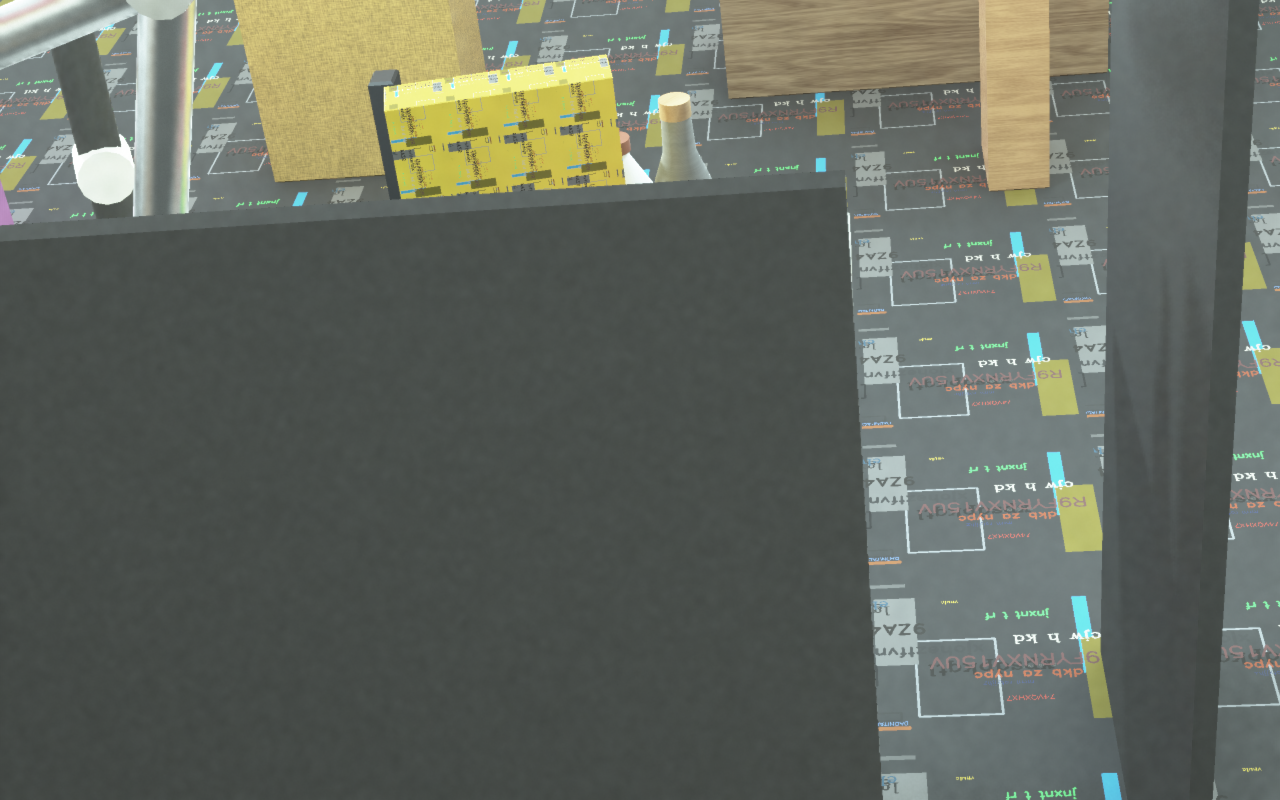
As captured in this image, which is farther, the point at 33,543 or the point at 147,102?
the point at 147,102

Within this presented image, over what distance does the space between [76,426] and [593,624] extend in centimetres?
33.7

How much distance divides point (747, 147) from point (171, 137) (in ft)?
7.132

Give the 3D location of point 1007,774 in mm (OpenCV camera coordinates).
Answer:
(418, 426, 2339)

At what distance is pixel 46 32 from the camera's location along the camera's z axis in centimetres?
163.3

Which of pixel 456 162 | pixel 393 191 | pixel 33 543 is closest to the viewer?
pixel 33 543

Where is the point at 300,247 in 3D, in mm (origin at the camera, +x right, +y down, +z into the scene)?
(-190, -85, 1151)

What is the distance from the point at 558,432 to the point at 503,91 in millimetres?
681

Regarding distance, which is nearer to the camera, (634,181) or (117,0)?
(117,0)

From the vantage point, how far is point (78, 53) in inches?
75.66

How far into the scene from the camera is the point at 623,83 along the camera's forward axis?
159.48 inches

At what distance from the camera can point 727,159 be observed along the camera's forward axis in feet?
12.211

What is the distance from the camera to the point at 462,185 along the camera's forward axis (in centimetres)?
185.9

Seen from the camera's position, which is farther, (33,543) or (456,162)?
(456,162)

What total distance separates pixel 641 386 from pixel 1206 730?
31.24 inches

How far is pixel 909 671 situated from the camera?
250.4cm

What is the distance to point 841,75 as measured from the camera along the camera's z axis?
3.888m

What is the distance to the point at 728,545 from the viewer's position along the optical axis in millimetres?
1245

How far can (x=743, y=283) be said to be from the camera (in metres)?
1.144

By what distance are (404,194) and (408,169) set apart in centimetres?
2.5

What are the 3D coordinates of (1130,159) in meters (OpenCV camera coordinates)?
(0.468, -0.230, 1.962)

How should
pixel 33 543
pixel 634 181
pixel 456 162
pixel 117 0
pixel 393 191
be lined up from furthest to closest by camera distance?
pixel 393 191, pixel 634 181, pixel 456 162, pixel 117 0, pixel 33 543

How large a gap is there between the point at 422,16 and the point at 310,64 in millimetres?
231
